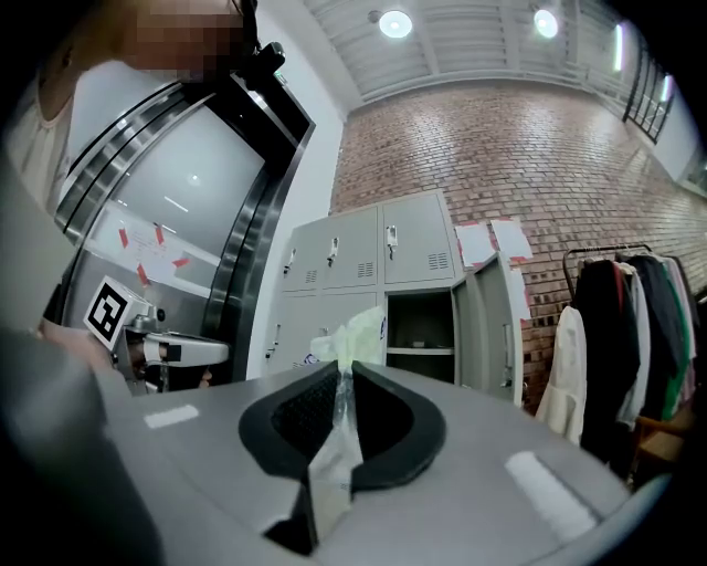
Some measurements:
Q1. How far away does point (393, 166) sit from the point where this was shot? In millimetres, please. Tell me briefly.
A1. The estimated depth of point (393, 166) from the camera is 1454 mm.

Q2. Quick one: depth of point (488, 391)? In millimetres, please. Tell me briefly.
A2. The estimated depth of point (488, 391) from the camera is 283 mm.

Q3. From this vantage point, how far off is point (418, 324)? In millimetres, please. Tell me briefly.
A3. The z-distance from the camera to point (418, 324) is 794 mm.

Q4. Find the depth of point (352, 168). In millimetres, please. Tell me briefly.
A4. Relative to the camera, point (352, 168) sits at a depth of 1701 mm.

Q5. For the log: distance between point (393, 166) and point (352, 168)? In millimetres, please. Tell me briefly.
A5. Measured point to point, point (393, 166) and point (352, 168) are 499 mm apart.

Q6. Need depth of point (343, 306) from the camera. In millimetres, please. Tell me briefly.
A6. Point (343, 306) has a depth from the camera of 689 mm.

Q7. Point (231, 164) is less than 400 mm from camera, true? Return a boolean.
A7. False

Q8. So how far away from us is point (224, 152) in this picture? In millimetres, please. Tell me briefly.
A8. Point (224, 152) has a depth from the camera of 803 mm.

